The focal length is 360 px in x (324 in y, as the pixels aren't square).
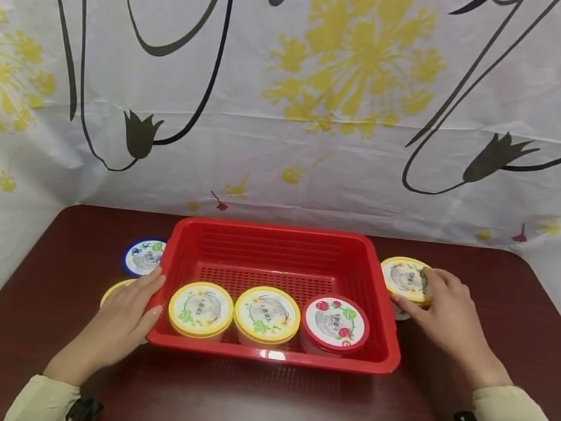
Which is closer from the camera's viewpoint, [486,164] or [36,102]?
[36,102]

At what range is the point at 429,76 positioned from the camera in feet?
1.806

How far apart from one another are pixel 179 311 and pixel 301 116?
0.388 meters

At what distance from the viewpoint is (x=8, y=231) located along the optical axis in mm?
569

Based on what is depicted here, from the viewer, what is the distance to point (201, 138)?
2.012 ft

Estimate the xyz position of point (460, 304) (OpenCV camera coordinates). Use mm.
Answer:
(241, 143, 530)

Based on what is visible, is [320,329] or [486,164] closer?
[320,329]

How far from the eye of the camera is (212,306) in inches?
20.29

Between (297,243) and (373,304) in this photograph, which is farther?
(297,243)

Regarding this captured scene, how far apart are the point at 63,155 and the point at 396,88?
1.946 feet

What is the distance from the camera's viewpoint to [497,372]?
469 millimetres

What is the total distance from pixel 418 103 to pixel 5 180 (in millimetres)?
691

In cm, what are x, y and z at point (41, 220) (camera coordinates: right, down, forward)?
(-48.5, 2.2, 65.5)

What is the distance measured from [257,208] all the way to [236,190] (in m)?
0.072

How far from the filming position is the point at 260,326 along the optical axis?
19.67 inches

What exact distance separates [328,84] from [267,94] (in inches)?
3.58

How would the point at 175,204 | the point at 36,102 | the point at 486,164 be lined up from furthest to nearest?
the point at 175,204
the point at 486,164
the point at 36,102

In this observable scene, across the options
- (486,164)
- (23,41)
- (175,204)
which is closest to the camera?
(23,41)

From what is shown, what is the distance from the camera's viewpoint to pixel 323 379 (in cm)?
55.0

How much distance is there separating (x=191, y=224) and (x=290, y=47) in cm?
34.5

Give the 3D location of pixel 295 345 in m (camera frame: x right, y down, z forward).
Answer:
(0.023, 0.242, 0.579)

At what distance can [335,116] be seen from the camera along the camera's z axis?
59.3cm

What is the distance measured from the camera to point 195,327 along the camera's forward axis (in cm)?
48.4
